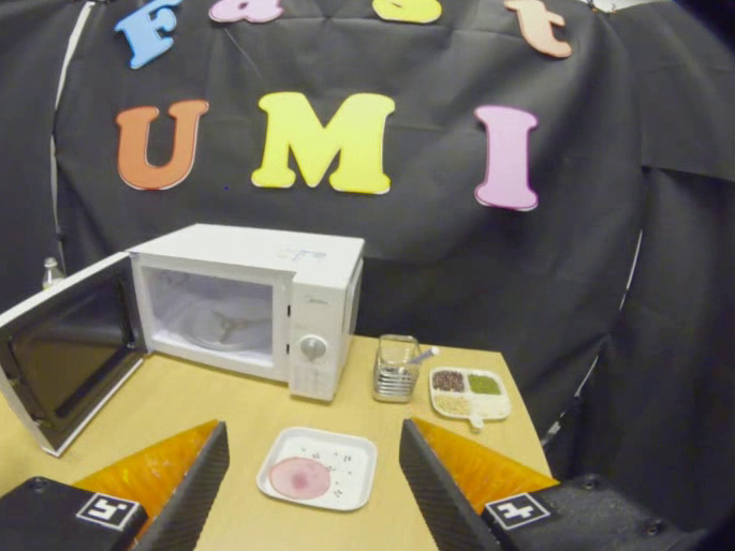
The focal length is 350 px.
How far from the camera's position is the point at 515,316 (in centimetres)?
88.2

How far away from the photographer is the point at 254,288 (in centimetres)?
61.0

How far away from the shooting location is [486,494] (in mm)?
81

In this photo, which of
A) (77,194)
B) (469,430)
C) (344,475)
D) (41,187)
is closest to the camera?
(344,475)

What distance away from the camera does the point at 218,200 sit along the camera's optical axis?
0.825 meters

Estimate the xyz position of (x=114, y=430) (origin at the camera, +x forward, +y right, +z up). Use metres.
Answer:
(0.365, -0.378, -0.272)

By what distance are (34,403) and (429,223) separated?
2.942 feet

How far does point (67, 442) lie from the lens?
291 millimetres

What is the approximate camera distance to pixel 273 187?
2.752 ft

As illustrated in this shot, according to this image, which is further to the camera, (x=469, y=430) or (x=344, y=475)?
(x=469, y=430)

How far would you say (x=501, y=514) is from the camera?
6.5 cm

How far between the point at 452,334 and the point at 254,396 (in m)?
0.575

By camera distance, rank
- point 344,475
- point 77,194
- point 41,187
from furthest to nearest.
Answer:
point 77,194 → point 41,187 → point 344,475

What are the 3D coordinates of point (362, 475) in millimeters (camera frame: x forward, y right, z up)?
(392, 6, -307)

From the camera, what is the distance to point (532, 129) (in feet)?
2.432

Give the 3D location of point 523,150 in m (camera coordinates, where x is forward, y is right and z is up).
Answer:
(0.762, 0.413, 0.361)

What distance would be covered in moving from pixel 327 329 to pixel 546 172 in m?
0.723

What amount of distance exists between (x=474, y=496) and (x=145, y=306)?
25.41 inches

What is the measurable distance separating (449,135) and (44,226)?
1.192 metres

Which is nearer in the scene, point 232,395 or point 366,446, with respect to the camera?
point 366,446

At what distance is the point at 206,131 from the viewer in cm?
75.7

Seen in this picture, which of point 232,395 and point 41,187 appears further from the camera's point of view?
point 41,187

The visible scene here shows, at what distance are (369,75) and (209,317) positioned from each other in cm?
78.3
